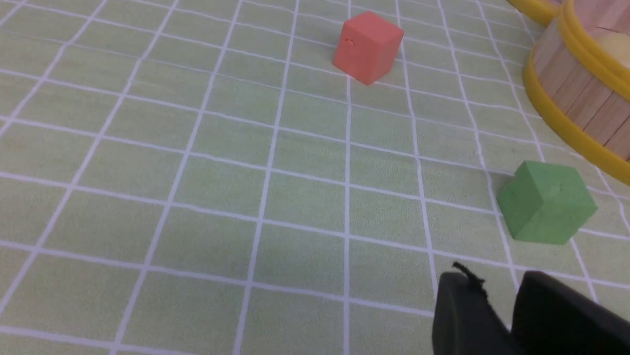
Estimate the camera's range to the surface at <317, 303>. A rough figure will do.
22 centimetres
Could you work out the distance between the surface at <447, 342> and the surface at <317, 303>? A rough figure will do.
13 centimetres
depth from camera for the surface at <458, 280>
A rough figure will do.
11 centimetres
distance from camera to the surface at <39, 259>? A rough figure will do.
21 centimetres
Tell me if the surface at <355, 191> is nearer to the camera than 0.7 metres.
Yes
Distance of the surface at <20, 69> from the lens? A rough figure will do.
29 centimetres
